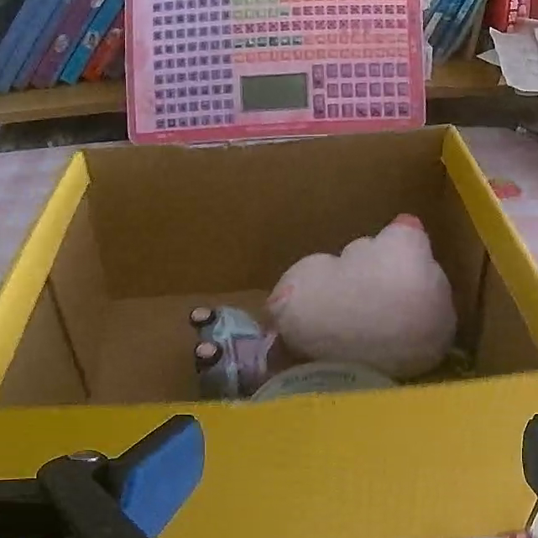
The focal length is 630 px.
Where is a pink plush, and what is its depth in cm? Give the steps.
Pixel: (373, 305)
Edges: (290, 348), (446, 278)
Size in the image = √((446 − 290)² + (348 − 278)²) = 171 px
Real size ≈ 9.7 cm
Distance = focal length × real size / size in the image = 630 × 9.7 / 171 = 35.7 cm
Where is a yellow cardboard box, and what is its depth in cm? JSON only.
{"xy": [85, 347], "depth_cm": 35.5}
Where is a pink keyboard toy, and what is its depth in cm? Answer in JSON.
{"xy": [253, 39], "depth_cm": 62.4}
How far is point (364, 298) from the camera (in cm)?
33.9
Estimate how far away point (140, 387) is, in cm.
36.5
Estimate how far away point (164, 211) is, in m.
0.40
